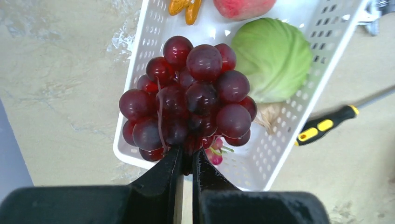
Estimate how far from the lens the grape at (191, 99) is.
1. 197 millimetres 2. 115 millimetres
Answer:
2.
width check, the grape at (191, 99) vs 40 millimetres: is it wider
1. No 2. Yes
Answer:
1.
